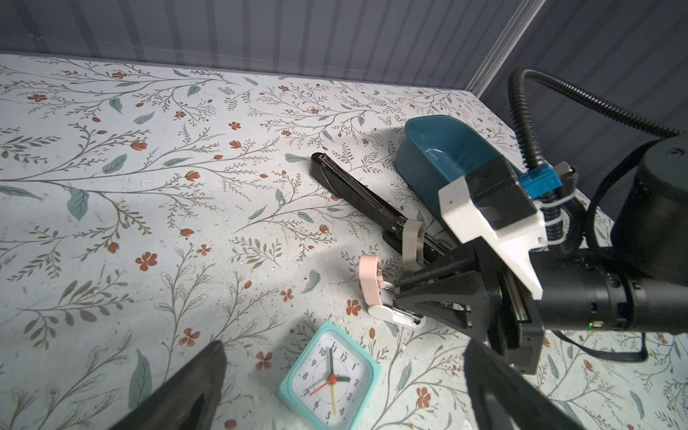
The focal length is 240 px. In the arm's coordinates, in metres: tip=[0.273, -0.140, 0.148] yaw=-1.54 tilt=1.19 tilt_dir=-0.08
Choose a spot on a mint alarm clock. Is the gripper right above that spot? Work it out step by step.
Mint alarm clock: pixel (329, 376)
Where the gripper would land: (302, 394)
Error right in the picture ≈ 0.019 m
Error up in the picture ≈ 0.010 m
Picture right, in the arm's axes = (cos(yaw), sin(yaw)) = (cos(-1.54), sin(-1.54)) = (0.031, -1.000)
Picture up, in the arm's axes = (-sin(yaw), cos(yaw)) = (1.000, 0.031)
Move = error right · picture right + error up · picture up = 0.019 · (0.031, -1.000) + 0.010 · (1.000, 0.031) = (0.011, -0.019) m
Target = tip + move = (0.273, -0.140) + (0.011, -0.019) = (0.284, -0.159) m
Distance to move = √(0.011² + (-0.019)²) = 0.022 m
Lined up (within 0.02 m)? 0.022 ≥ 0.02, so no
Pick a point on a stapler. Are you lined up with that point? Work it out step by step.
Stapler: pixel (370, 275)
Where the gripper would land: (302, 394)
Error right in the picture ≈ 0.046 m
Error up in the picture ≈ 0.078 m
Picture right, in the arm's axes = (cos(yaw), sin(yaw)) = (cos(-1.54), sin(-1.54)) = (0.031, -1.000)
Picture up, in the arm's axes = (-sin(yaw), cos(yaw)) = (1.000, 0.031)
Move = error right · picture right + error up · picture up = 0.046 · (0.031, -1.000) + 0.078 · (1.000, 0.031) = (0.079, -0.044) m
Target = tip + move = (0.273, -0.140) + (0.079, -0.044) = (0.352, -0.184) m
Distance to move = √(0.079² + (-0.044)²) = 0.090 m
Lined up (within 0.02 m)? 0.090 ≥ 0.02, so no
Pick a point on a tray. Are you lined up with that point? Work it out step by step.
Tray: pixel (414, 163)
Where the gripper would land: (302, 394)
Error right in the picture ≈ 0.136 m
Error up in the picture ≈ 0.267 m
Picture right, in the arm's axes = (cos(yaw), sin(yaw)) = (cos(-1.54), sin(-1.54)) = (0.031, -1.000)
Picture up, in the arm's axes = (-sin(yaw), cos(yaw)) = (1.000, 0.031)
Move = error right · picture right + error up · picture up = 0.136 · (0.031, -1.000) + 0.267 · (1.000, 0.031) = (0.271, -0.128) m
Target = tip + move = (0.273, -0.140) + (0.271, -0.128) = (0.544, -0.268) m
Distance to move = √(0.271² + (-0.128)²) = 0.300 m
Lined up (within 0.02 m)? 0.300 ≥ 0.02, so no
